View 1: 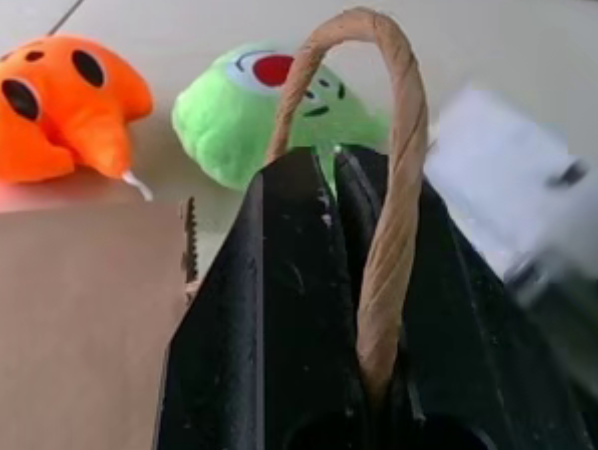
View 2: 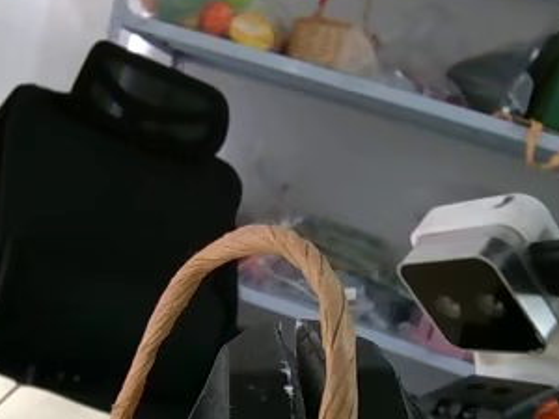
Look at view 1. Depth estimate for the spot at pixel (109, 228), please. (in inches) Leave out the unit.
12.2

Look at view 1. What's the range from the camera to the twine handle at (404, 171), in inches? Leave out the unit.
2.7

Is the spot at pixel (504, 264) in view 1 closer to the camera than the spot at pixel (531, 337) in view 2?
yes

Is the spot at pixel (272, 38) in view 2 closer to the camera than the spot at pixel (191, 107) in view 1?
no

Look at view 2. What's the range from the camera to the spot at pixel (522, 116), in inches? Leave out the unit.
54.5

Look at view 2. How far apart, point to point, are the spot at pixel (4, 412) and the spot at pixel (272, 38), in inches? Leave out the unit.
39.5

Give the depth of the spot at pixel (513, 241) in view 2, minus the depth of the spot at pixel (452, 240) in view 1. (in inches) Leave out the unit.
6.3

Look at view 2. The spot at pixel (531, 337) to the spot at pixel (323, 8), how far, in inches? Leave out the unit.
50.2

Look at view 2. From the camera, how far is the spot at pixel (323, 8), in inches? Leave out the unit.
56.7

